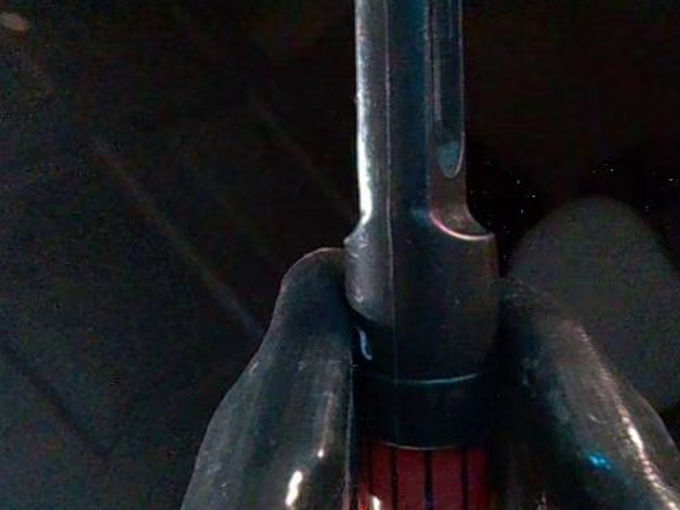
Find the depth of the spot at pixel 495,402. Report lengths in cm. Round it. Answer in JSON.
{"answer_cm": 8}

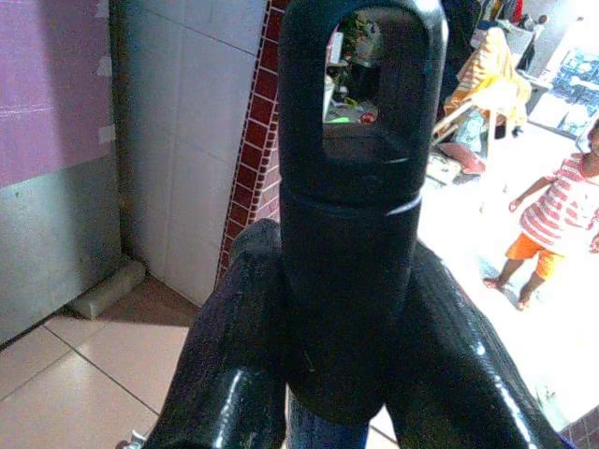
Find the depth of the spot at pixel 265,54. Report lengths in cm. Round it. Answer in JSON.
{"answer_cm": 69}

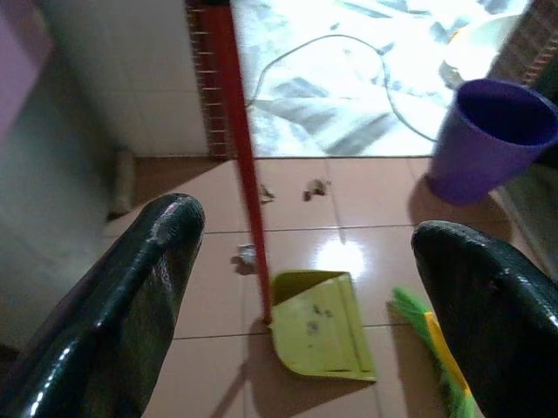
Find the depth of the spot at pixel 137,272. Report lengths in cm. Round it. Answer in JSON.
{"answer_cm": 6}

